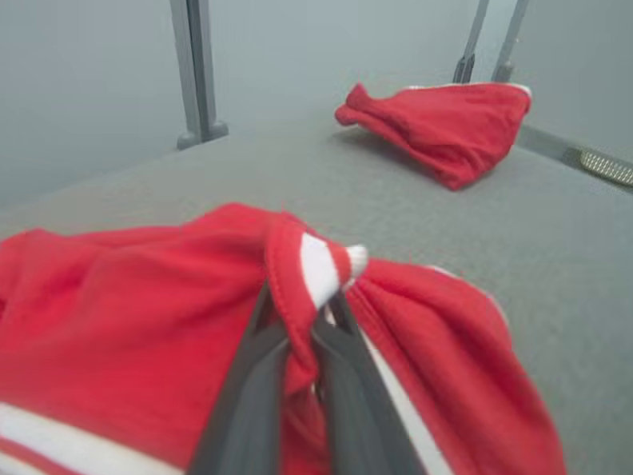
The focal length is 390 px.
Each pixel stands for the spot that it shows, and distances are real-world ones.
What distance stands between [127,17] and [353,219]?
483 mm

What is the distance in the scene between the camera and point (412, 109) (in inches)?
14.99

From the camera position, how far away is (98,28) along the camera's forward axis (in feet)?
1.72

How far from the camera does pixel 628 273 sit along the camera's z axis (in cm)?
30.1

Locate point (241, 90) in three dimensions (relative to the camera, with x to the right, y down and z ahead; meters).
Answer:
(-0.144, -0.281, 0.755)

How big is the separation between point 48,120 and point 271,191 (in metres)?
0.41

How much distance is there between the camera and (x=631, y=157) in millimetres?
1075

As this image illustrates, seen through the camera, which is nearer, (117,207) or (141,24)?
(117,207)

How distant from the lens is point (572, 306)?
26.3cm

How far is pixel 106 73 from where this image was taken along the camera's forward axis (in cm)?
56.1

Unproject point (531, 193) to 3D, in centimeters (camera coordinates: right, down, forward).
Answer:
(20.0, -4.1, 37.1)

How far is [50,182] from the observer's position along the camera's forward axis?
572 mm

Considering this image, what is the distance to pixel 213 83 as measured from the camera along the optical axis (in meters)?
0.70

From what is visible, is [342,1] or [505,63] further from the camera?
[505,63]

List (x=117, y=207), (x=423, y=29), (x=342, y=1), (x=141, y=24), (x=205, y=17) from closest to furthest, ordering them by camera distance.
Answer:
(x=117, y=207) < (x=141, y=24) < (x=205, y=17) < (x=342, y=1) < (x=423, y=29)

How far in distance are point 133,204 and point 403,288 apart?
23.6 cm

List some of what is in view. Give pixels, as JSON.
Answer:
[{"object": "garment", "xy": [114, 316]}]

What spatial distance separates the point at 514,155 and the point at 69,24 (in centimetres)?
57.2
